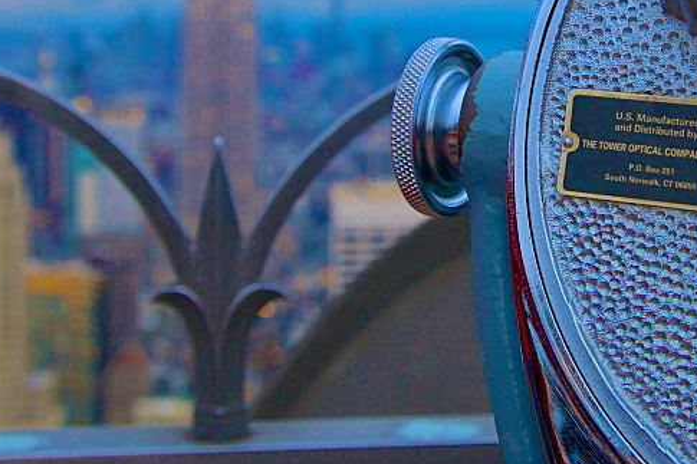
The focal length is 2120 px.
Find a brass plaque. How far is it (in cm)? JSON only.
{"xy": [657, 151], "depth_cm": 67.7}
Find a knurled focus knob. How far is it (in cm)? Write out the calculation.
Pixel: (431, 125)
Edge pixels: (424, 213), (439, 39)
Span in pixels = √((439 − 424)² + (213 − 39)²) = 175 px
True span ≈ 6.3 cm
Depth = focal length × true span / span in pixels = 2120 × 6.3 / 175 = 76.3 cm
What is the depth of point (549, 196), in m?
0.696
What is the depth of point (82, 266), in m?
1.086
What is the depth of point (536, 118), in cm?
70.4
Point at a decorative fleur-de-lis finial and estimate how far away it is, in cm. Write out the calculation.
Pixel: (219, 311)
Edge pixels: (216, 138), (219, 440)
Span in pixels = √((219 − 216)² + (440 − 138)²) = 302 px
True span ≈ 14.2 cm
Depth = focal length × true span / span in pixels = 2120 × 14.2 / 302 = 99.7 cm
